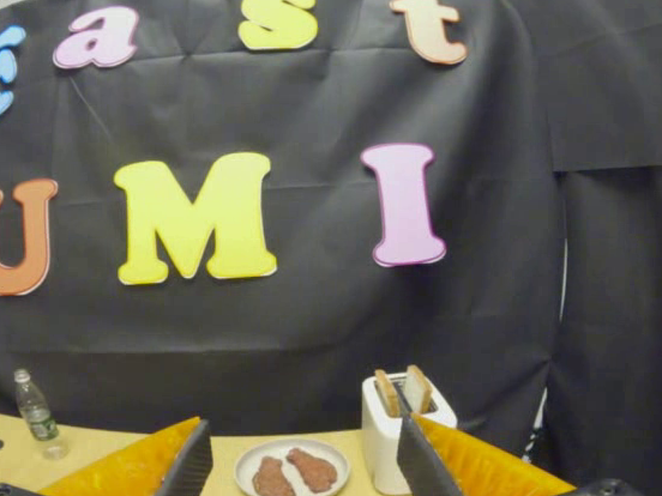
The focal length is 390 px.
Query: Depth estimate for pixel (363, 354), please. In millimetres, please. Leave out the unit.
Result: 833
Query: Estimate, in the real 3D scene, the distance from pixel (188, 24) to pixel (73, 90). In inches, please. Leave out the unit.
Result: 13.8
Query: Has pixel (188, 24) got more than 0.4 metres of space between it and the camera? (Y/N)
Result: Y
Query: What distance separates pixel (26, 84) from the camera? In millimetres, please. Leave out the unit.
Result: 680
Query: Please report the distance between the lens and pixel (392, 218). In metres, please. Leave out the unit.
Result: 0.851
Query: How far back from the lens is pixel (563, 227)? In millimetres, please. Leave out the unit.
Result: 916
